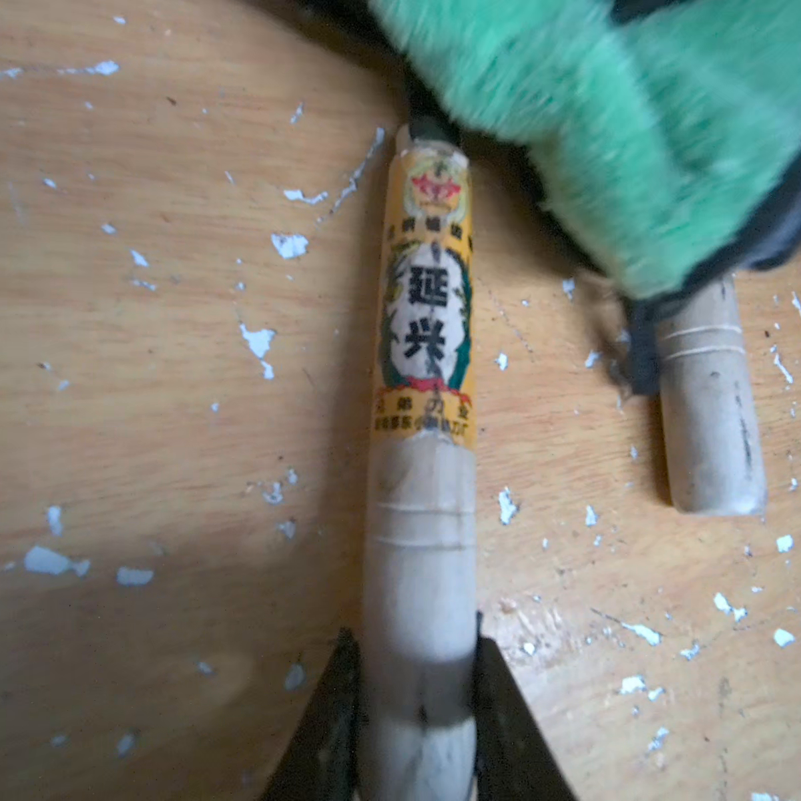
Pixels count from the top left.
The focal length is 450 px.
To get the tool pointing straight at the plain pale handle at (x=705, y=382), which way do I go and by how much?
3.3 inches right and 1.4 inches up
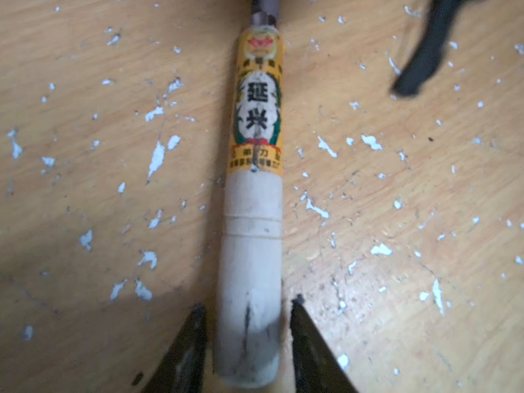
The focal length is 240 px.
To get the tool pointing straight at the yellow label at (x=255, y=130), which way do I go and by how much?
0.2 inches right and 2.4 inches up
